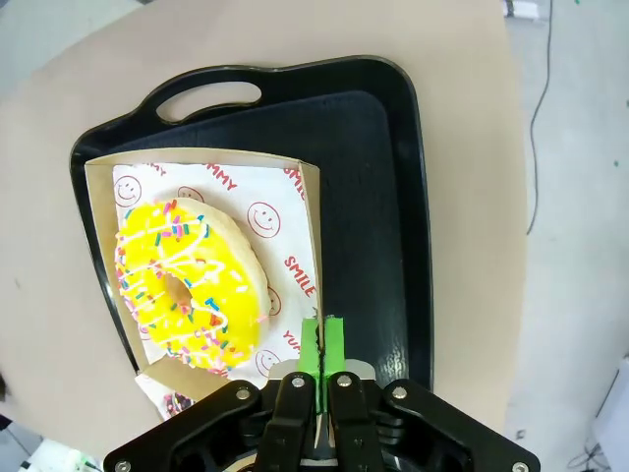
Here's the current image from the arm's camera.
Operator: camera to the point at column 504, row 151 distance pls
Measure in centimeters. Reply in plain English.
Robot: Close to 22.3 cm.
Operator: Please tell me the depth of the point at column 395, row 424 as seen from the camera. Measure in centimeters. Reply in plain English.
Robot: Depth: 9.0 cm.
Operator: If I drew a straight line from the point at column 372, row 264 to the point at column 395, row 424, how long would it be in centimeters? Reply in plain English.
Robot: About 17.8 cm.
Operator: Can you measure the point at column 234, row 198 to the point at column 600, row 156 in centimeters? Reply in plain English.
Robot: That's roughly 134.6 cm.
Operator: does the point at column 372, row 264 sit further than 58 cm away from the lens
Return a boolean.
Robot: False
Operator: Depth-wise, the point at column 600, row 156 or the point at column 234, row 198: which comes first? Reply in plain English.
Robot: The point at column 234, row 198 is the nearer one.
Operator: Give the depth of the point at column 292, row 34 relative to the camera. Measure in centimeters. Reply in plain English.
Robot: It's 22.0 cm away.
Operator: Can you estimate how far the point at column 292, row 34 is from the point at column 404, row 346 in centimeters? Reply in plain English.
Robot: roughly 25.6 cm
